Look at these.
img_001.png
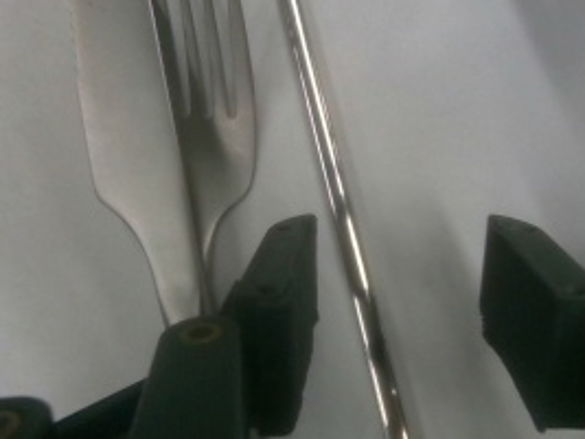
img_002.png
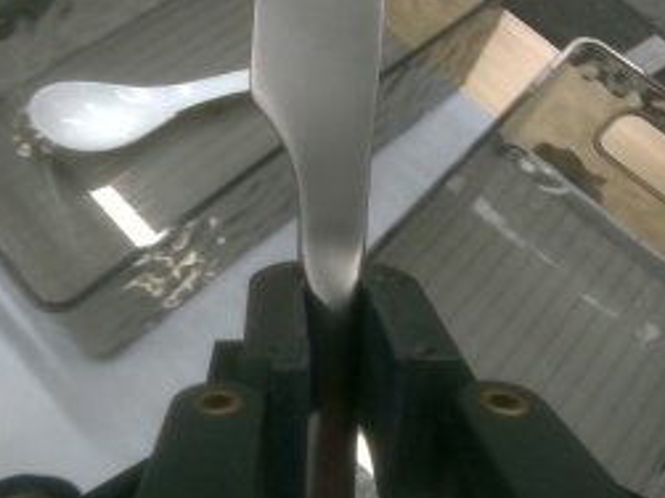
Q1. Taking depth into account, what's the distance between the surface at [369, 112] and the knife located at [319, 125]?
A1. roughly 0.8 cm

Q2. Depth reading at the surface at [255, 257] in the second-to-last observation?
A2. roughly 8.4 cm

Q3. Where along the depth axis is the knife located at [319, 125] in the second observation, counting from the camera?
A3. roughly 9.4 cm

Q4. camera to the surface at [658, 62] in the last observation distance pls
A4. roughly 140.3 cm

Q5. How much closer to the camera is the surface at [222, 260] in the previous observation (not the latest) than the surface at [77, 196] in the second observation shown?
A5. 13.9 cm

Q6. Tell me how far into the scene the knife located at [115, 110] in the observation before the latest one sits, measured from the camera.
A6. roughly 11.3 cm

